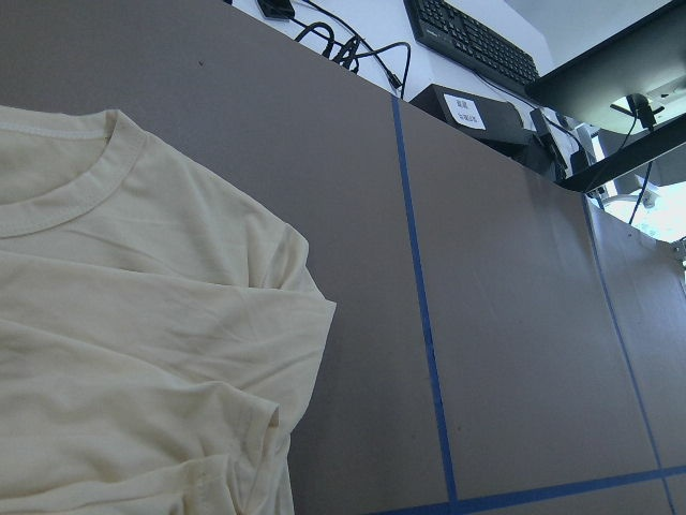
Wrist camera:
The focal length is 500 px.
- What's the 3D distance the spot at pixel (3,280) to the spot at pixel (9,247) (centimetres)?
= 1.9
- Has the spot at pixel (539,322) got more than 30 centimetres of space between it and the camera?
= yes
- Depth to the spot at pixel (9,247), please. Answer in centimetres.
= 25.0
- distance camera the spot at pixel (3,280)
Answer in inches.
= 9.5
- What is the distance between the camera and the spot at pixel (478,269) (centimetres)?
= 51.9
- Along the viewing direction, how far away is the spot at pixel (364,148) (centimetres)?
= 47.2
